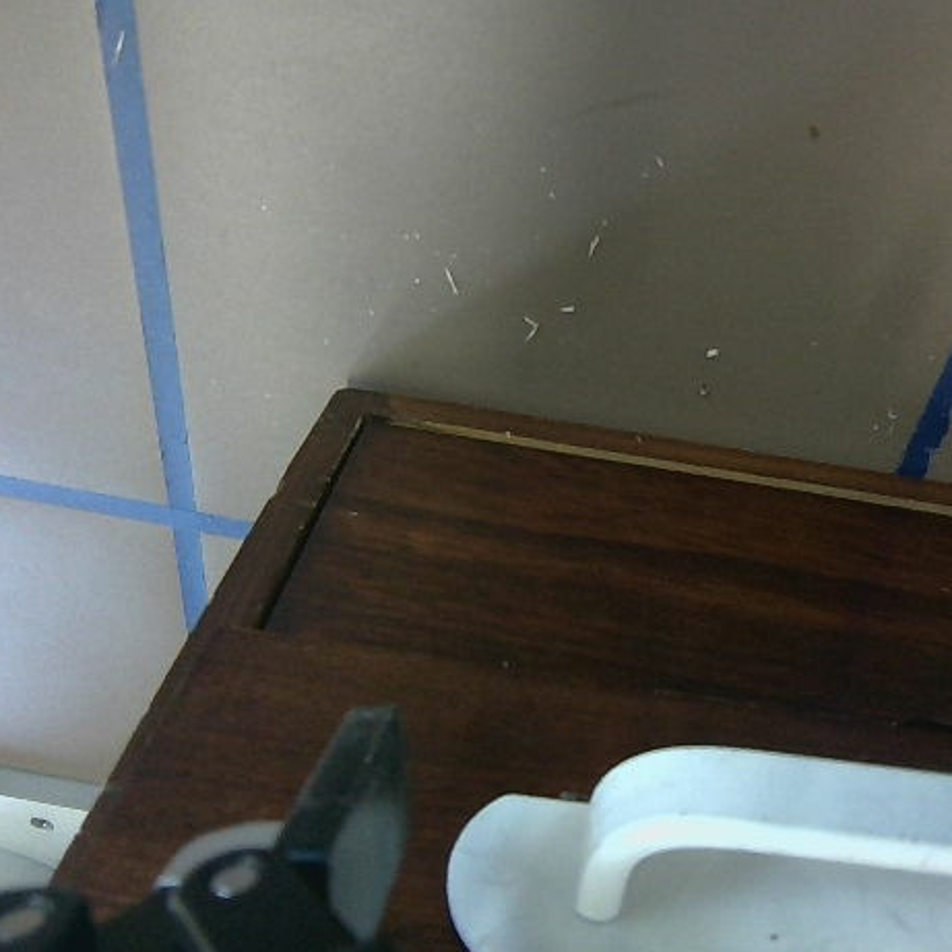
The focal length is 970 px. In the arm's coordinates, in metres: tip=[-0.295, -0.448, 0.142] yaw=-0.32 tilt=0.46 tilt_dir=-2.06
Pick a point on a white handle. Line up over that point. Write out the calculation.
White handle: at (812, 818)
Spot straight below the gripper: (711, 291)
Gap right in the image ≈ 0.021 m
Gap up in the image ≈ -0.018 m
Image right, in the arm's axes = (cos(yaw), sin(yaw)) = (cos(-0.32), sin(-0.32)) = (0.949, -0.315)
Image up, in the arm's axes = (-sin(yaw), cos(yaw)) = (0.315, 0.949)
Move = gap right × image right + gap up × image up = 0.021 × (0.949, -0.315) + (-0.018) × (0.315, 0.949) = (0.014, -0.024) m
Goal = tip + move = (-0.295, -0.448) + (0.014, -0.024) = (-0.281, -0.472) m
Distance to move = √(0.014² + (-0.024)²) = 0.028 m
Lined up before moving (within 0.02 m)? 0.028 ≥ 0.02, so no
